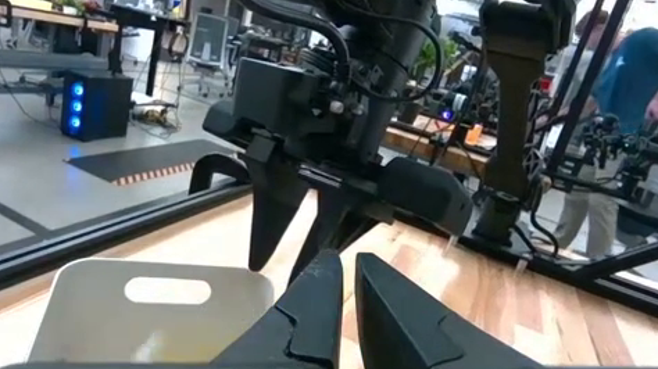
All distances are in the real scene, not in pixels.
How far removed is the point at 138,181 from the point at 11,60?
1372 mm

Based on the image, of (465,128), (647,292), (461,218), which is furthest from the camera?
(465,128)

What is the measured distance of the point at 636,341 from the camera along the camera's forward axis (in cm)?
56.1

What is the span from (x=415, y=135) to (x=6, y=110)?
354.8 cm

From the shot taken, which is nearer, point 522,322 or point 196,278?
point 196,278

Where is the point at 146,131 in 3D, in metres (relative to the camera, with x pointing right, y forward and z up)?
(-1.638, 3.974, 0.478)

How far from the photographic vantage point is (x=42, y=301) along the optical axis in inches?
14.55

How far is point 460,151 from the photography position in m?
1.717

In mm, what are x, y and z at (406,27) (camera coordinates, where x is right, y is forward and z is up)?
(47, 281, 97)

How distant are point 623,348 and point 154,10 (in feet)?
13.527

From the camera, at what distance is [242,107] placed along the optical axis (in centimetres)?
26.9

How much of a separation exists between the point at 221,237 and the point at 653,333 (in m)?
0.574

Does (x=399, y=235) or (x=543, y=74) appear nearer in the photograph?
(x=543, y=74)

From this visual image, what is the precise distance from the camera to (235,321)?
12.50 inches

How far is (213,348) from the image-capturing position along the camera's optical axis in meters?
0.321

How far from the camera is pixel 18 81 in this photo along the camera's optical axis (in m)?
3.828

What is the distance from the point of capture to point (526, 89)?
552 mm

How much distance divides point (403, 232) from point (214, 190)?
29.9 centimetres

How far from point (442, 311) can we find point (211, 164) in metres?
0.655

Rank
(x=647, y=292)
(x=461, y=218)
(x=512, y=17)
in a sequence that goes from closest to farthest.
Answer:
(x=461, y=218), (x=512, y=17), (x=647, y=292)

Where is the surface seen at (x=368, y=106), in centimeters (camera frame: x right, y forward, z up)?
(2.4, 28.3, 4.9)

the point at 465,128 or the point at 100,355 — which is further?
the point at 465,128

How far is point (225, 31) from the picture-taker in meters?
4.831
